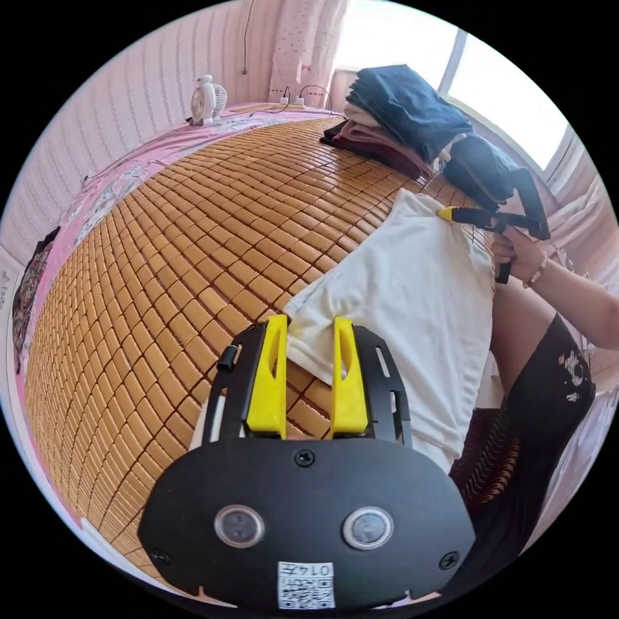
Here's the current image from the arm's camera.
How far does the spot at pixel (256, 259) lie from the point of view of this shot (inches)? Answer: 8.0 in
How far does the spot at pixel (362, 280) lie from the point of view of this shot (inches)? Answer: 7.1 in
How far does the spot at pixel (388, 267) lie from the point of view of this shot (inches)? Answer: 7.4 in
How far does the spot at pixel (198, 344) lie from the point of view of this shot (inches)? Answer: 6.3 in
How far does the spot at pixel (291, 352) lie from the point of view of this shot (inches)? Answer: 6.1 in
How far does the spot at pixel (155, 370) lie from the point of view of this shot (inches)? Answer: 5.6 in
